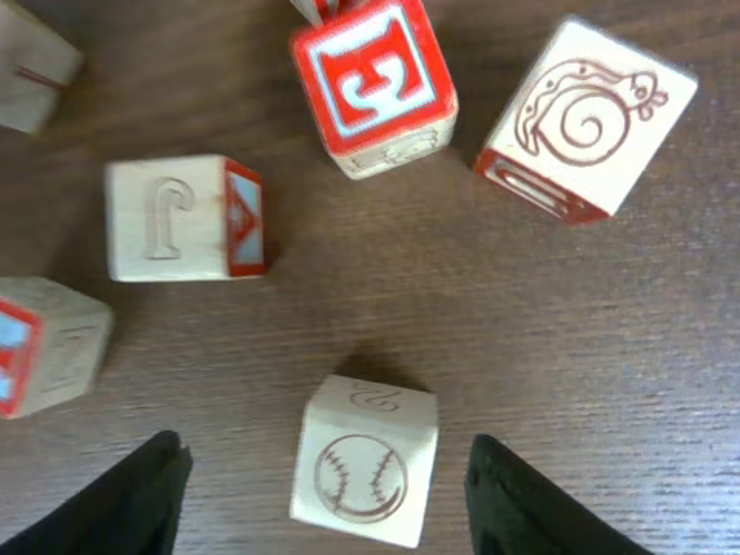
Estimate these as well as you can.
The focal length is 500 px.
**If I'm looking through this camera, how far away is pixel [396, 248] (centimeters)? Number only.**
14.4

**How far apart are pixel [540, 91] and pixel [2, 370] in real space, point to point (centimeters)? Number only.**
14.9

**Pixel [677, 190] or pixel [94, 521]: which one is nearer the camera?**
pixel [94, 521]

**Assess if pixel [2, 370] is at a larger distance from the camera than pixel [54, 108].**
no

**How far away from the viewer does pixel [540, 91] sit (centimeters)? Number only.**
10.9

